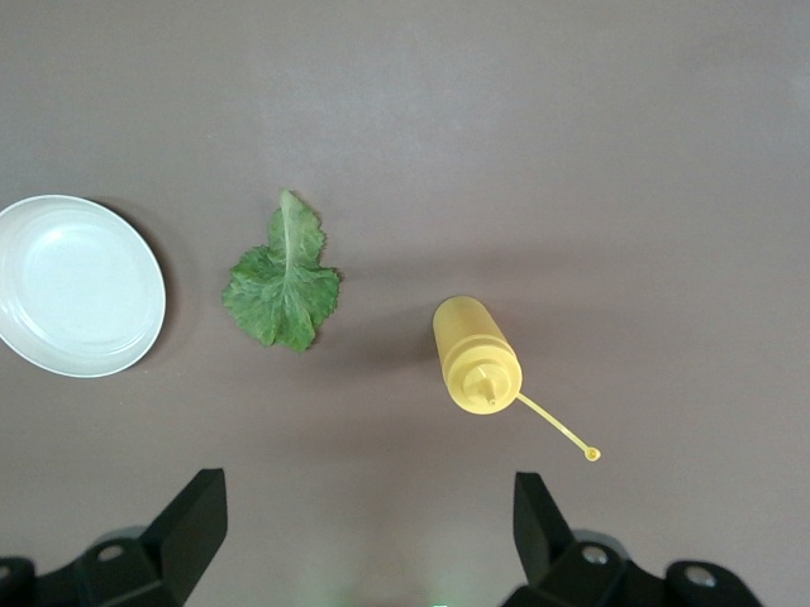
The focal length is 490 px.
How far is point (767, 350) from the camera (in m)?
0.571
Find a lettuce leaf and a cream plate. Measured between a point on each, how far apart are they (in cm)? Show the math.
Lettuce leaf: at (282, 285), depth ≈ 52.7 cm
Cream plate: at (76, 285), depth ≈ 53.6 cm
Offset across the image ≈ 23.2 cm
Depth offset = 53.6 - 52.7 = 0.9 cm
Straight-line distance = sqrt(offset across the image^2 + depth offset^2) = sqrt(23.2^2 + 0.9^2) = 23.2 cm
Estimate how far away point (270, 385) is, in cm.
57.5
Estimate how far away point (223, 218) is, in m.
0.527
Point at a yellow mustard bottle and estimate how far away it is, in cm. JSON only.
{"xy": [476, 354], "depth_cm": 39.3}
